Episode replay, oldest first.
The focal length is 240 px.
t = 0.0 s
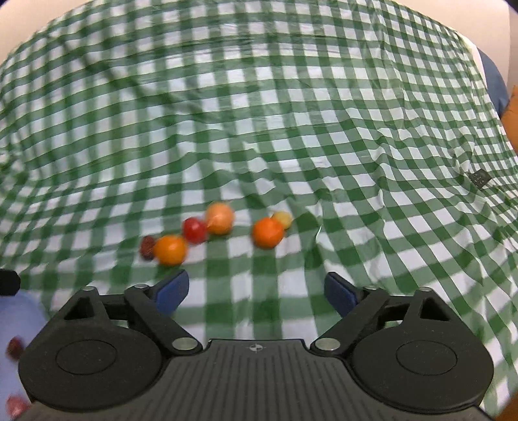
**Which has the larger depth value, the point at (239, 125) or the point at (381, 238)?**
The point at (239, 125)

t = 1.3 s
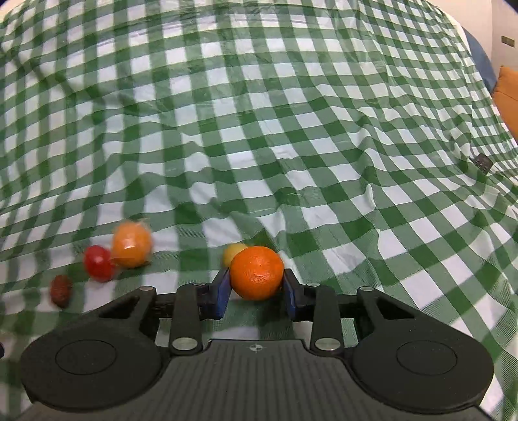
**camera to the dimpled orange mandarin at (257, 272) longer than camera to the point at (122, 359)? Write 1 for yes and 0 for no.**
1

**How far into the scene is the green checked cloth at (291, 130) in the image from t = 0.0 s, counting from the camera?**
46.3 cm

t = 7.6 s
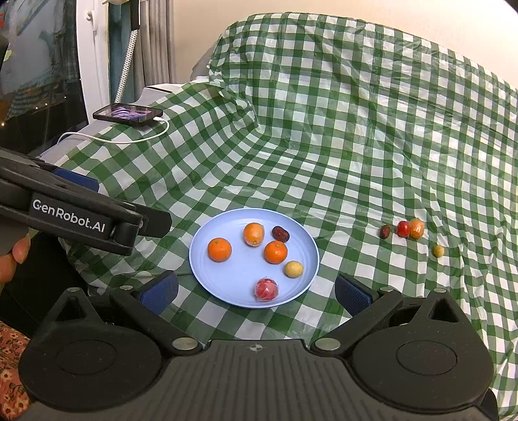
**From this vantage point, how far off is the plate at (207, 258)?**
37.1 cm

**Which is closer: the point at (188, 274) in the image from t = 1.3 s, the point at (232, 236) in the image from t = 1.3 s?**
The point at (188, 274) in the image from t = 1.3 s

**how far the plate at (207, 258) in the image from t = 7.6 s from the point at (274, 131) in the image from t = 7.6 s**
47.7 cm

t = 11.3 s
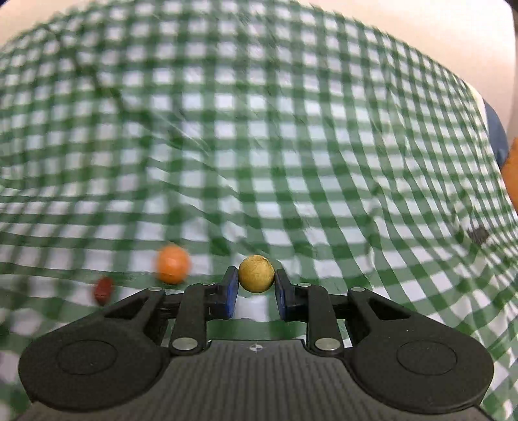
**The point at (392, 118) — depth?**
48.1 cm

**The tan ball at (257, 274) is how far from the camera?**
13.1 cm

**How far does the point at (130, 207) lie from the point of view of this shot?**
33.1 cm

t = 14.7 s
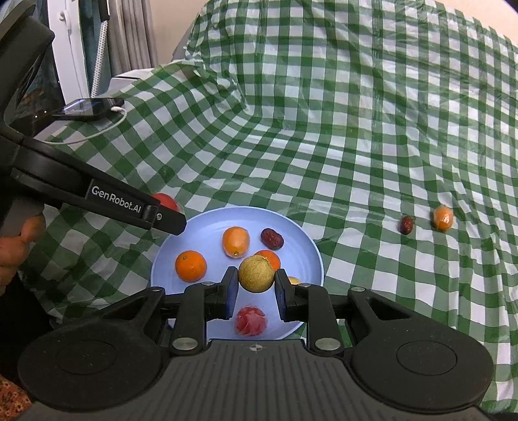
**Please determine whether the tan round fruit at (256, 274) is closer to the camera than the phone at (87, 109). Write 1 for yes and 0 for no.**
1

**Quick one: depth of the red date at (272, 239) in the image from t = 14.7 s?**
30.9 cm

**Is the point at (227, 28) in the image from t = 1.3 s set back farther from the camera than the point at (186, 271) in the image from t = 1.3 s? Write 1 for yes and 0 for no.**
1

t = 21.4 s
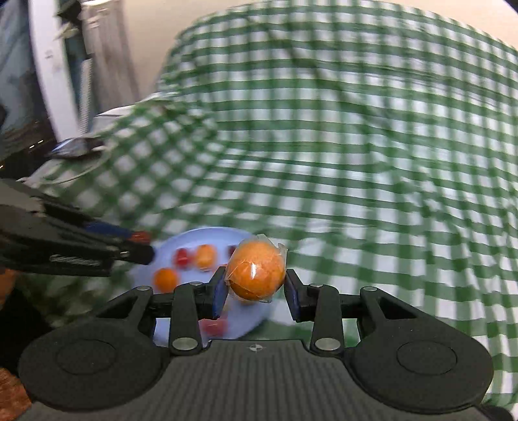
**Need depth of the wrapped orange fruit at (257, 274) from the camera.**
12.6 cm

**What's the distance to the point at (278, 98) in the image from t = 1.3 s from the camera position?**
36.3 cm

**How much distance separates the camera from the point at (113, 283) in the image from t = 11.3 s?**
21.7 cm

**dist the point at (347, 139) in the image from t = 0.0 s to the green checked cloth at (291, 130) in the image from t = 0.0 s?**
11.4 cm

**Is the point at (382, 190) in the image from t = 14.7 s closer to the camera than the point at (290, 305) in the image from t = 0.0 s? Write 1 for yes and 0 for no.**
0

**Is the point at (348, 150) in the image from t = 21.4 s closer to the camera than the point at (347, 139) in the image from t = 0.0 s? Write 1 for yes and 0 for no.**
0

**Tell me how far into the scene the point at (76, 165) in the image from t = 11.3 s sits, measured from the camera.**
36.1 cm

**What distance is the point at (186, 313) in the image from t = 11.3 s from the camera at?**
7.3 cm

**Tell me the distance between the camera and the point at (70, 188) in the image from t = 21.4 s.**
32.8 cm

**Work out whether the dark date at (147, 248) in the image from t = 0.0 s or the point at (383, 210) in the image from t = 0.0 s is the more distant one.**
The point at (383, 210) in the image from t = 0.0 s

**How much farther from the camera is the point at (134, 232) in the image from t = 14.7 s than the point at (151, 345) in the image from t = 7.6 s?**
27.2 cm

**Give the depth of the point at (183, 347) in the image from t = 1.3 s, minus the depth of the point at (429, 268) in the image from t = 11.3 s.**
-22.9 cm

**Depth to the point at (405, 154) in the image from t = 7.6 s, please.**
57.7 cm

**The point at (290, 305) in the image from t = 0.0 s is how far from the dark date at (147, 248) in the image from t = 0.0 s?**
17.9 cm

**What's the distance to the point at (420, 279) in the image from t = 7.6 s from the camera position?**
35.4 cm

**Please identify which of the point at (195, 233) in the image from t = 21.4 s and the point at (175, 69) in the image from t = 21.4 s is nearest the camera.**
The point at (195, 233) in the image from t = 21.4 s

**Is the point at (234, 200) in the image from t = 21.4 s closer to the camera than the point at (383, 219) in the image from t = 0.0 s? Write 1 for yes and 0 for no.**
0

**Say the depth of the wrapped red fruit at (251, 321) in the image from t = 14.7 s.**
22.0 cm

